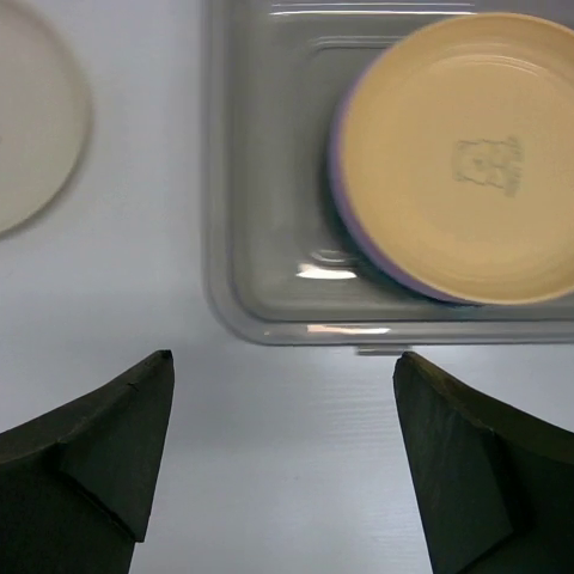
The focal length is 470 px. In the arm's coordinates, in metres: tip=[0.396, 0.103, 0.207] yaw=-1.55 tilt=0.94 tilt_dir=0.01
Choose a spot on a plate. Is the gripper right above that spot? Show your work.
Plate: at (494, 158)
Spot straight below the gripper: (283, 345)
Gap right in the image ≈ 0.145 m
Gap up in the image ≈ 0.127 m
Image right, in the arm's axes = (cos(yaw), sin(yaw)) = (cos(-1.55), sin(-1.55)) = (0.021, -1.000)
Image up, in the arm's axes = (-sin(yaw), cos(yaw)) = (1.000, 0.021)
Move = gap right · image right + gap up · image up = 0.145 · (0.021, -1.000) + 0.127 · (1.000, 0.021) = (0.130, -0.142) m
Target = tip + move = (0.396, 0.103) + (0.130, -0.142) = (0.526, -0.039) m
Distance to move = √(0.130² + (-0.142)²) = 0.193 m
Lined up (within 0.02 m)? 0.193 ≥ 0.02, so no
